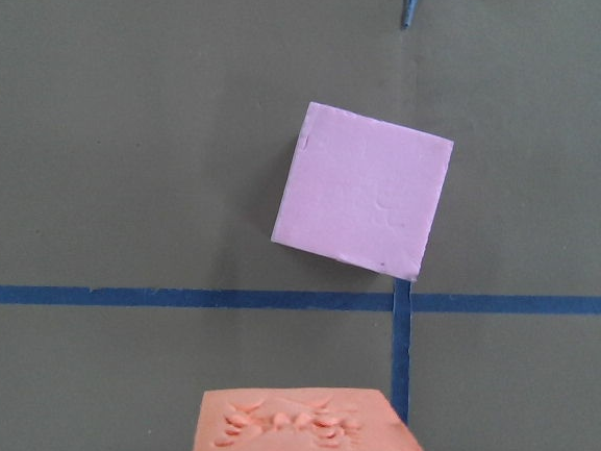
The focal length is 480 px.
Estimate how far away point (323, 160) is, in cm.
19.6
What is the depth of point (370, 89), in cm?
25.5
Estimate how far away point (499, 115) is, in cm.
25.6
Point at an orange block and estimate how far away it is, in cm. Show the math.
Position in the image: (266, 442)
Endpoints: (195, 441), (416, 441)
Size in the image = 416 - 195 = 221 px
Actual size ~ 5.6 cm
Depth = focal length * actual size / size in the image = 480 * 5.6 / 221 = 12.2 cm
